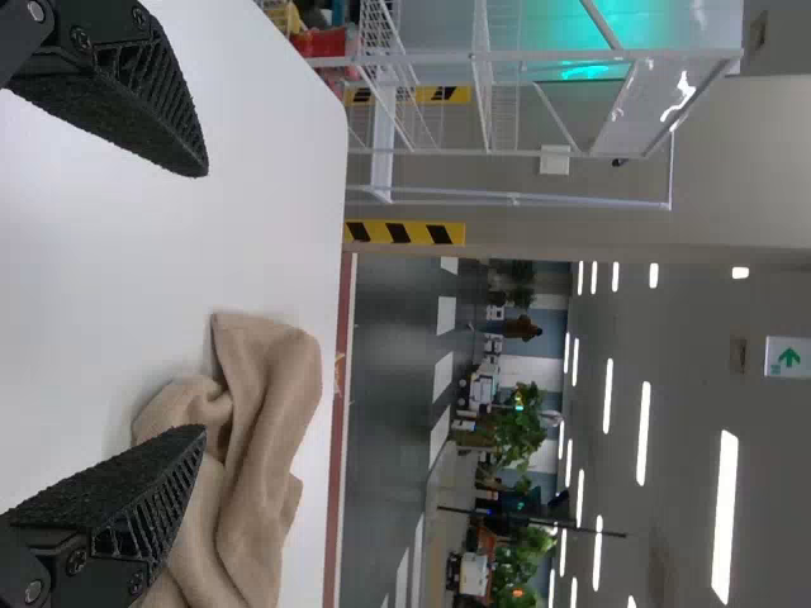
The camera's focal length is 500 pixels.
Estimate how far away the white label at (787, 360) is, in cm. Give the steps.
Real size: about 22.4 cm
Edges: (787, 378), (789, 337)
Apparent size = sqrt((789 - 787)^2 + (378 - 337)^2) = 41 px
Distance from the camera = focal length * real size / apparent size = 500 * 22.4 / 41 = 273.2 cm
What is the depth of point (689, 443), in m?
4.572
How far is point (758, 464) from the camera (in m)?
3.302
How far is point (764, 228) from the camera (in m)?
1.914
